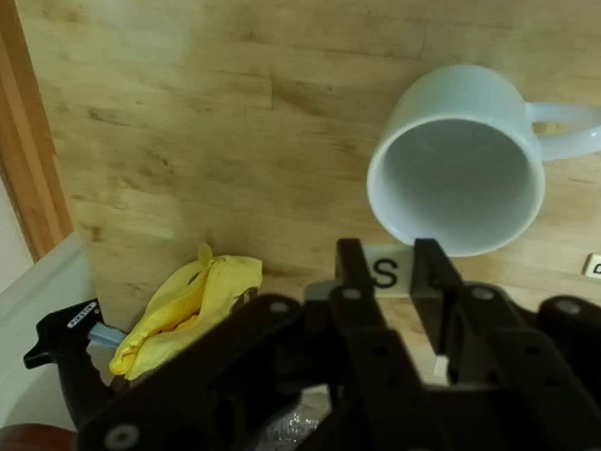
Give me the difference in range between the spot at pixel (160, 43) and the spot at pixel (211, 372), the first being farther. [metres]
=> About 0.258 metres further away.
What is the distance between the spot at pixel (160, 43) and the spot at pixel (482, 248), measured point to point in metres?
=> The distance is about 0.256 metres.
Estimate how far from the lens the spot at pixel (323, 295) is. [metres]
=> The spot at pixel (323, 295) sits about 0.139 metres away.
